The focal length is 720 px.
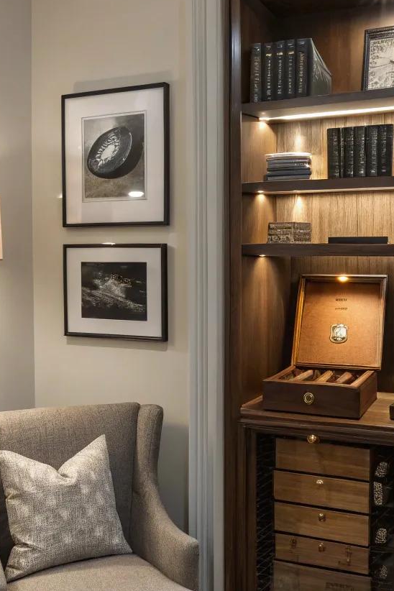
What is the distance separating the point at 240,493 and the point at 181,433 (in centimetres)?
37

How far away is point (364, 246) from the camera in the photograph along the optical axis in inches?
97.5

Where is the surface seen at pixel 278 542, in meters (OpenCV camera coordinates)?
(0.31, 0.93, 2.67)

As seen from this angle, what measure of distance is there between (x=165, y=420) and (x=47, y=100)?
149 cm

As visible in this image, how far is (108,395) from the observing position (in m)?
3.08

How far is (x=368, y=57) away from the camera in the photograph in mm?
2664

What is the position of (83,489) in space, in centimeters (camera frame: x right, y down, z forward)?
(-38, 66, 242)

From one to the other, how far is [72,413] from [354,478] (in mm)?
1052

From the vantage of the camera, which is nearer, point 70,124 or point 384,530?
point 384,530

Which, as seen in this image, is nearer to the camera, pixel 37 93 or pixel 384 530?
pixel 384 530

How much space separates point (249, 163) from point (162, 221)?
43 cm

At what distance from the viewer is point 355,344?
9.16ft

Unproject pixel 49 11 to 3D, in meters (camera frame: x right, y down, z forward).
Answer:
(-0.64, -1.23, 3.17)

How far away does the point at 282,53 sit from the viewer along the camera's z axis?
264cm

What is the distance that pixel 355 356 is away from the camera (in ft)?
9.14

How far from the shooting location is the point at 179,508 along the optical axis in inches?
115

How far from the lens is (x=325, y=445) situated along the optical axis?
2.57 m

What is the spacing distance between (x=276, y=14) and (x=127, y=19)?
611 mm

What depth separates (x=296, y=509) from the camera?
2630mm

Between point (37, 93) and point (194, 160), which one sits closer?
point (194, 160)

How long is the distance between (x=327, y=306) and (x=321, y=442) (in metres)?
0.59
